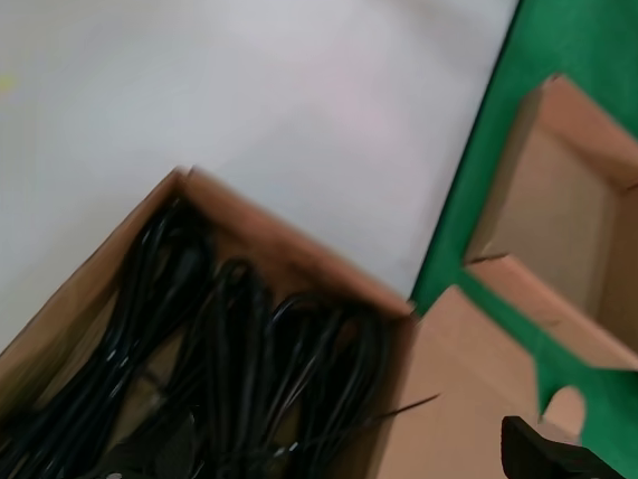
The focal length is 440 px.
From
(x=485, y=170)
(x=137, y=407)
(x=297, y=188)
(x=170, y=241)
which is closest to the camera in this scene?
(x=137, y=407)

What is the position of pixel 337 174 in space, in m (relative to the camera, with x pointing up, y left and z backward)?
(0.058, -0.017, -0.388)

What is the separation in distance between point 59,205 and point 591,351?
1.485ft

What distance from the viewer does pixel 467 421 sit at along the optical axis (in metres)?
0.320

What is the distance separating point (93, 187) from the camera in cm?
30.1

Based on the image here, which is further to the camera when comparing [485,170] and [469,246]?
[485,170]

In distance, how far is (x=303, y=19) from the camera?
42.5 centimetres

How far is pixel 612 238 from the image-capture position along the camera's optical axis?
496 millimetres

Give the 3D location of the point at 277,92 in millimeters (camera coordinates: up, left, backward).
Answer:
(129, 36, -388)

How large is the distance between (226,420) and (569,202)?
443 millimetres

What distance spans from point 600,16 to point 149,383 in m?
0.791

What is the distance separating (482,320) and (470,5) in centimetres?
41.3

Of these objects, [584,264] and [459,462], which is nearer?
[459,462]

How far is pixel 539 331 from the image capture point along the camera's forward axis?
0.407 m

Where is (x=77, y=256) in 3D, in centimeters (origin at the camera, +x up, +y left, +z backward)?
(-1.1, 15.4, -28.4)

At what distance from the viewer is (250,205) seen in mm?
279

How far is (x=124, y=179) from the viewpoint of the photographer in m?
0.311

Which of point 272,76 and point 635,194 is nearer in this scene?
point 272,76

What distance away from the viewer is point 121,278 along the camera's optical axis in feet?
0.930

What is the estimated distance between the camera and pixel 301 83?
40.1cm

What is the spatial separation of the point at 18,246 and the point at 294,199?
191 mm

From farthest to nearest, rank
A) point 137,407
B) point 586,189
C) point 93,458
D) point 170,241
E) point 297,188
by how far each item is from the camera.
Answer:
1. point 586,189
2. point 297,188
3. point 170,241
4. point 137,407
5. point 93,458

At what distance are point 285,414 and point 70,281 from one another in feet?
0.460
